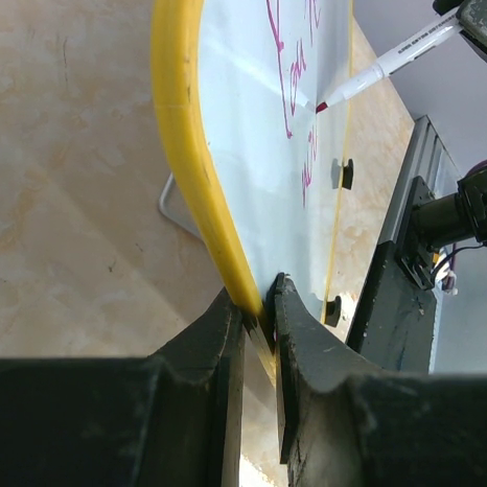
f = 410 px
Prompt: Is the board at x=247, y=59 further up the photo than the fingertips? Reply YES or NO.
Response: YES

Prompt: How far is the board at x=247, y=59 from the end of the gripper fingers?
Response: 0.082 m

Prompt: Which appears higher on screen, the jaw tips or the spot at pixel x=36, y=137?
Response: the spot at pixel x=36, y=137

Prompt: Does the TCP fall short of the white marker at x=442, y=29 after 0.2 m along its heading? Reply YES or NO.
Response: NO

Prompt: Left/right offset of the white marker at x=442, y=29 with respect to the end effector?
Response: 0.084 m to the right

